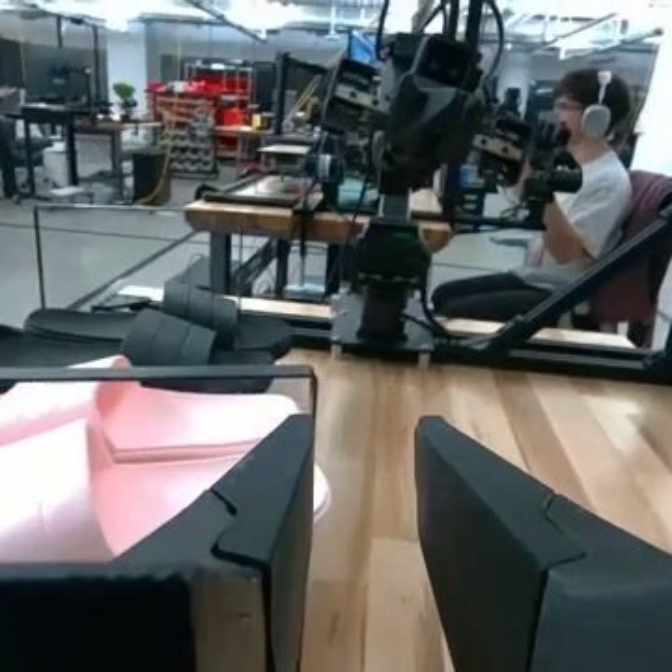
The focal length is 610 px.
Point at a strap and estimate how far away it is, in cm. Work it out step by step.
Position in the image: (191, 305)
Edges: (162, 298), (236, 328)
Size in the image = √((236 − 162)² + (328 − 298)²) = 80 px
Real size ≈ 7.5 cm
Distance from the camera = focal length × real size / size in the image = 610 × 7.5 / 80 = 57.2 cm
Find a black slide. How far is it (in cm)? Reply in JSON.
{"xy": [245, 333], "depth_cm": 60.3}
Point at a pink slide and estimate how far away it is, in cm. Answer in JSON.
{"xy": [161, 426], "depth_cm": 41.3}
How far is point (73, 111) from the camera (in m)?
5.079
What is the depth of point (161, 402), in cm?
44.9
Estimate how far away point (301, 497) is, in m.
0.079
